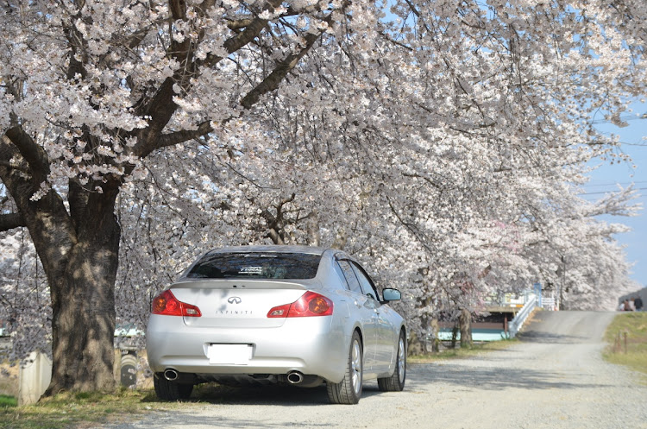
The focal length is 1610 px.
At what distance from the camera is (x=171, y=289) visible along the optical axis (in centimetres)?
1497

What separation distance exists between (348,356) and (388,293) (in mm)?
3597

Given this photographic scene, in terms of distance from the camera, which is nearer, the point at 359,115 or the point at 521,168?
the point at 359,115

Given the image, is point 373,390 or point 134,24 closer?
point 134,24

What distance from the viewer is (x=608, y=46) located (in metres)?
17.3

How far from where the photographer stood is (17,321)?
3381 cm

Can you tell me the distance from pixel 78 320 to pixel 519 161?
2547 cm

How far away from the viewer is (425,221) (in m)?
43.0

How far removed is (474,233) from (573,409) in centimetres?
4581

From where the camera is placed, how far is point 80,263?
1873 cm

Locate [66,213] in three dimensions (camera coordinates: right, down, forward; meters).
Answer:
(-3.07, -0.01, 19.22)

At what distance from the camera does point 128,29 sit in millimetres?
18141

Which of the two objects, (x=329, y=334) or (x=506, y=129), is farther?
(x=506, y=129)

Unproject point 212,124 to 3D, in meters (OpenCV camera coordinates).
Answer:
(-1.10, -0.89, 15.96)

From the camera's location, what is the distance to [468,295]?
59.5 m

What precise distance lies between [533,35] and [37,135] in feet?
25.0

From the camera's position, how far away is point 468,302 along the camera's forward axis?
57750 mm

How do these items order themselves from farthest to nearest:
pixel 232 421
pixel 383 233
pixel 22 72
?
pixel 383 233, pixel 22 72, pixel 232 421

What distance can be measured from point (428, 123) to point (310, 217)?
1033 cm

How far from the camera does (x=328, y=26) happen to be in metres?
16.6

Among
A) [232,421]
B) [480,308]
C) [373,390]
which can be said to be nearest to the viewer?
[232,421]

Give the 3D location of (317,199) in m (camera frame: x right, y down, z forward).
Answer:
(-0.09, -0.23, 25.48)

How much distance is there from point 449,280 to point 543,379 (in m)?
27.1
